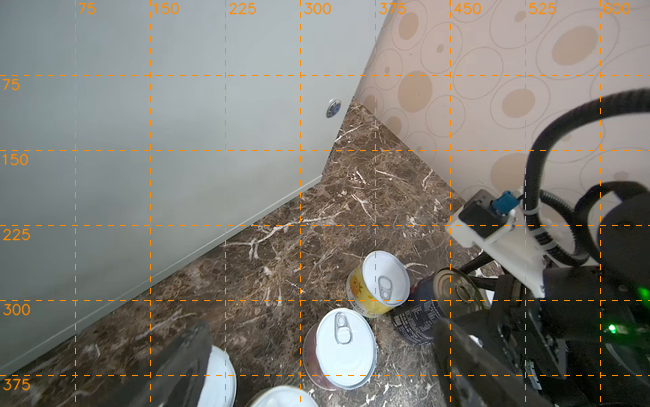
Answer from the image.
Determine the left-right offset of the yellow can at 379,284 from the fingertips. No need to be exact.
0.08 m right
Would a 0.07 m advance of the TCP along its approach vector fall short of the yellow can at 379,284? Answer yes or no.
yes
